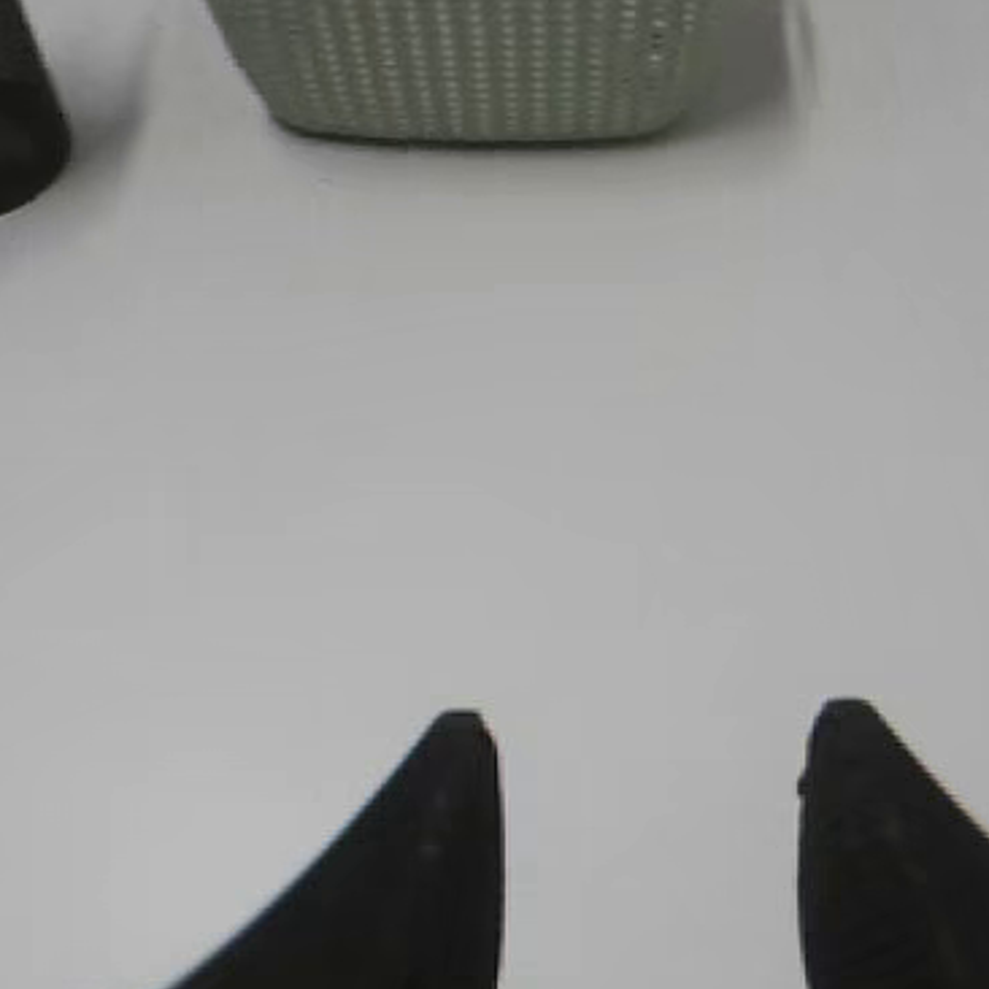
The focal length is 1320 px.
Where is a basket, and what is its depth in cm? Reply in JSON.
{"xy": [382, 39], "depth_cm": 46.3}
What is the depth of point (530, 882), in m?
0.338
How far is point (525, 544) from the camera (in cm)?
39.8
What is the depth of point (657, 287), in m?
0.464
